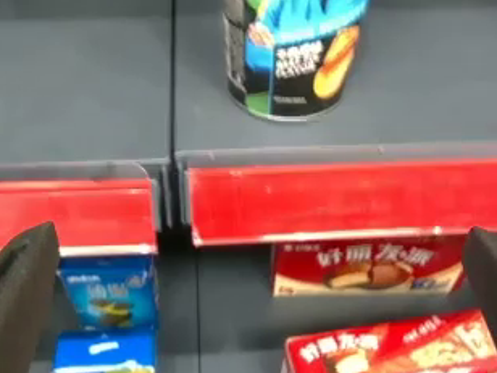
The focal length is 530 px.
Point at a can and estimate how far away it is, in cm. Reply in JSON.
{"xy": [296, 8], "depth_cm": 24.7}
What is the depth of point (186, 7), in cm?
36.0
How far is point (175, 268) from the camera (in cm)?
70.4
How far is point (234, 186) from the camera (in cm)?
27.8
